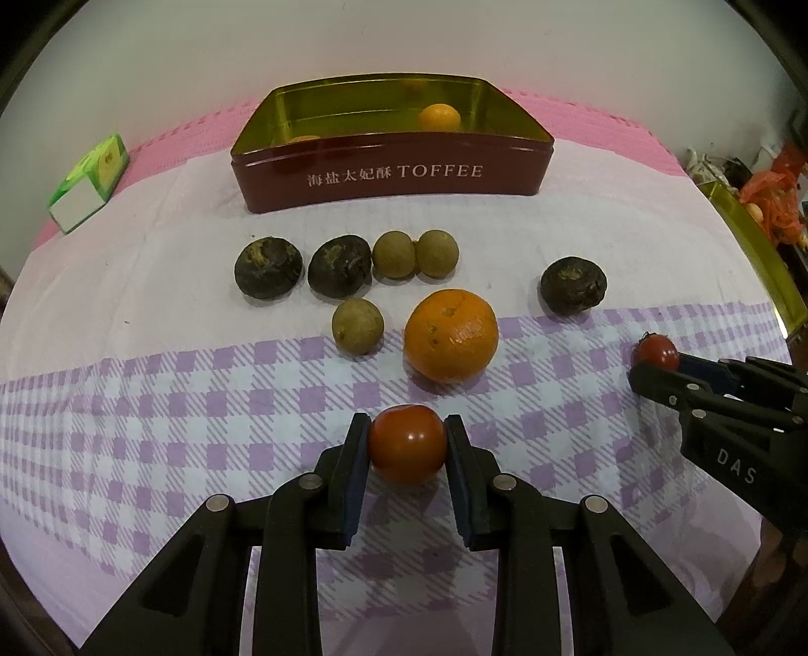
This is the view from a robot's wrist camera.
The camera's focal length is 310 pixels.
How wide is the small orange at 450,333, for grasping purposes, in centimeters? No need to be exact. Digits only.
4
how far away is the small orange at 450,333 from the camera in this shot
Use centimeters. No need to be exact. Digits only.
12
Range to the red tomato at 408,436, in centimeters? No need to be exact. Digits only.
10
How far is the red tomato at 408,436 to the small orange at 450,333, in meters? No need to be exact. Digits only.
0.04
